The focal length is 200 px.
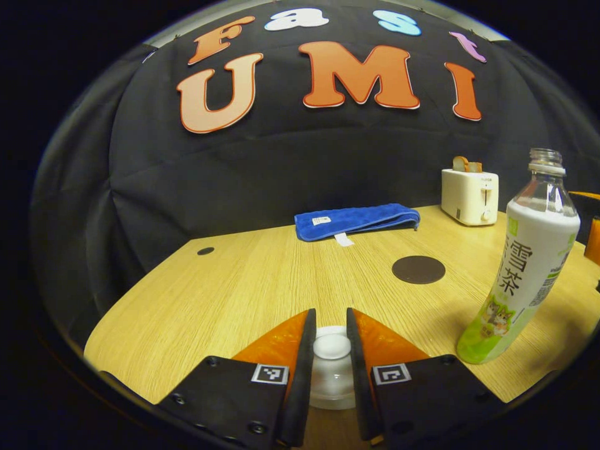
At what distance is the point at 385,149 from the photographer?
0.509 meters

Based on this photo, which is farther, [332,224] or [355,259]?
[332,224]

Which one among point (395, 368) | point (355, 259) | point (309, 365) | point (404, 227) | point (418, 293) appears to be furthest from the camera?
point (404, 227)

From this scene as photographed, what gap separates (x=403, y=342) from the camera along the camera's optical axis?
0.087m

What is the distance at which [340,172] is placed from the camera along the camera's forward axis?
1.823 ft

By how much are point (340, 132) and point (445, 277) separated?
48.5 cm

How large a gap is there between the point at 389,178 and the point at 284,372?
0.598 metres

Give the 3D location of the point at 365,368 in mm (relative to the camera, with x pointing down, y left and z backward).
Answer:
(79, -28, -69)

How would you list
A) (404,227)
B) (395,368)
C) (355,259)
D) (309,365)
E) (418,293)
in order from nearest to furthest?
(395,368)
(309,365)
(418,293)
(355,259)
(404,227)

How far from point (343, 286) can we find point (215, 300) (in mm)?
225

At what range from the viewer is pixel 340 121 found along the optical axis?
0.488 metres

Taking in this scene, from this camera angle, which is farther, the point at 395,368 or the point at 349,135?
the point at 349,135

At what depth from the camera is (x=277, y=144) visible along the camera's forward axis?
53.2 centimetres

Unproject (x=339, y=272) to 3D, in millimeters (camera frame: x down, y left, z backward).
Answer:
(98, -69, -346)

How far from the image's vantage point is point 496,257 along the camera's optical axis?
0.234m

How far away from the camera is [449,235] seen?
1.212 feet

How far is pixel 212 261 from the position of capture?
47.3 cm

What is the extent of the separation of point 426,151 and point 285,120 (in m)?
0.426

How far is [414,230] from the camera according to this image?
1.432 ft

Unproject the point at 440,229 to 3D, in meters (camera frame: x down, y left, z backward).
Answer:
(0.010, -0.347, -0.407)

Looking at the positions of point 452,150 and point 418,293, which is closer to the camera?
point 418,293

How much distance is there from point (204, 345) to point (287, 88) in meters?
0.683

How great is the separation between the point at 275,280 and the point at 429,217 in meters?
0.466
